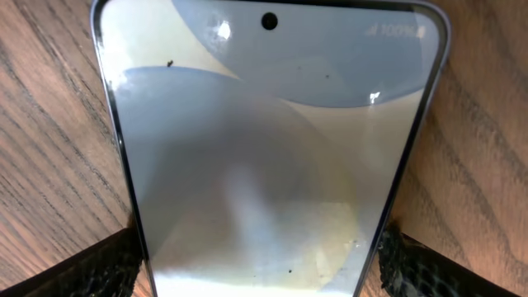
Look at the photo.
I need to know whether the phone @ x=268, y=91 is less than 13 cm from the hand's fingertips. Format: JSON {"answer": true}
